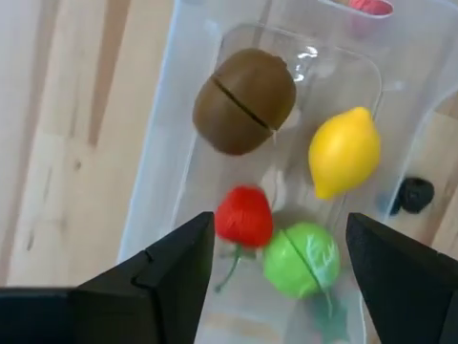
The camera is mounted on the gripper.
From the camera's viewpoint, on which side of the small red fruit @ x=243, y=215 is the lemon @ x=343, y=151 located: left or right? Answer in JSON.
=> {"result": "right"}
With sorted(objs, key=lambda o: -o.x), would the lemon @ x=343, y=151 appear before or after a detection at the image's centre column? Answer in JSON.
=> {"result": "before"}
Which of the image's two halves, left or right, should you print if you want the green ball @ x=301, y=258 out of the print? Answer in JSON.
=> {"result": "left"}
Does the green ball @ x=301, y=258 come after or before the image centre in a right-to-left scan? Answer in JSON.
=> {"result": "before"}
